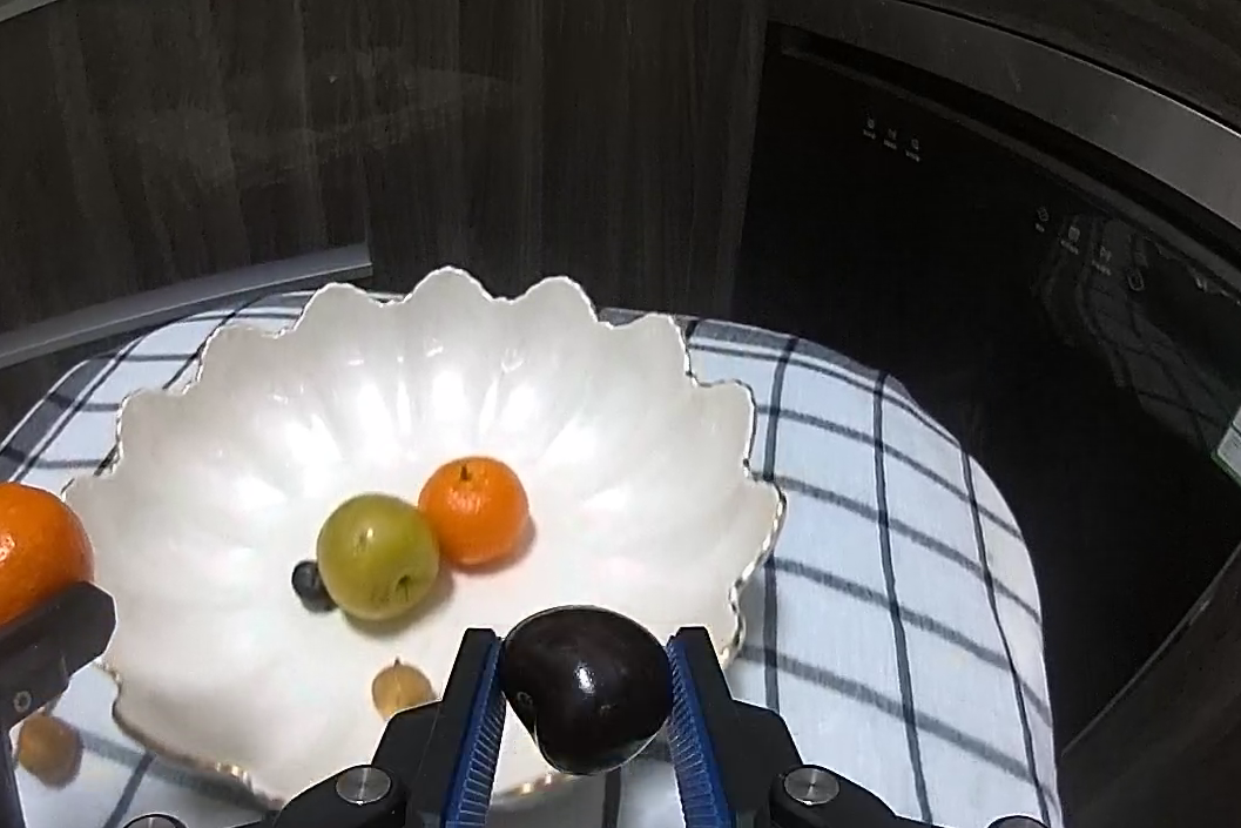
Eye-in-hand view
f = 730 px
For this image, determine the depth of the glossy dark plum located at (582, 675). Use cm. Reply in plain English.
The depth of the glossy dark plum located at (582, 675) is 10.6 centimetres.
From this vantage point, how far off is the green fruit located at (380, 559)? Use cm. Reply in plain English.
Measured from the camera, the green fruit located at (380, 559) is 25.7 centimetres away.
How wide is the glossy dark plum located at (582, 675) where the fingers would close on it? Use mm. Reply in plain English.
The estimated width of the glossy dark plum located at (582, 675) is 25 millimetres.
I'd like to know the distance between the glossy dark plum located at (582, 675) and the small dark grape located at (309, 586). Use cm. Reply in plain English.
The vector from the glossy dark plum located at (582, 675) to the small dark grape located at (309, 586) has a length of 20.4 centimetres.
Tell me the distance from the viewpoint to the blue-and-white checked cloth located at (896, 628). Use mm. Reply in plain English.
Measured from the camera, the blue-and-white checked cloth located at (896, 628) is 279 millimetres away.
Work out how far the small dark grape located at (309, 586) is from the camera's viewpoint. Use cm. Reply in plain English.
The estimated depth of the small dark grape located at (309, 586) from the camera is 27.6 centimetres.
